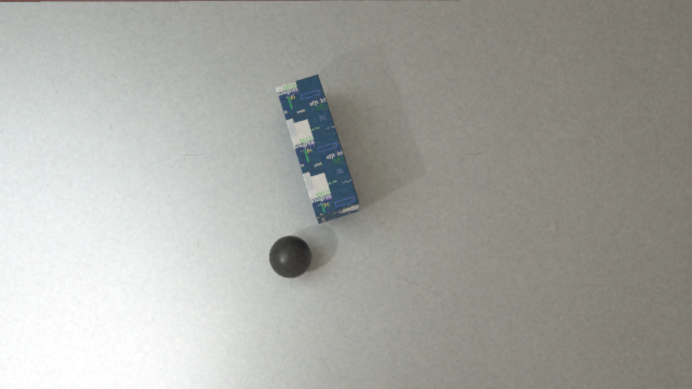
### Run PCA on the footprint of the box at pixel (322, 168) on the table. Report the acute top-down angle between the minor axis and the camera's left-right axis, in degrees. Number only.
15

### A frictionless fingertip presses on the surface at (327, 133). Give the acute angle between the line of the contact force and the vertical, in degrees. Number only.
0

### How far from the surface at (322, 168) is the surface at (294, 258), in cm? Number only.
8.7

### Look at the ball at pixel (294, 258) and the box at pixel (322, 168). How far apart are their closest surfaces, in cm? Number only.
2.2

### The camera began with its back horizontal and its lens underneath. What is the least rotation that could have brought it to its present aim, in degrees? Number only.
9

